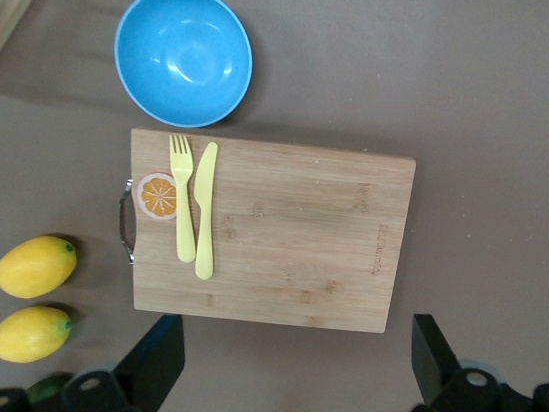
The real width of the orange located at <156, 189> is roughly 45 mm.
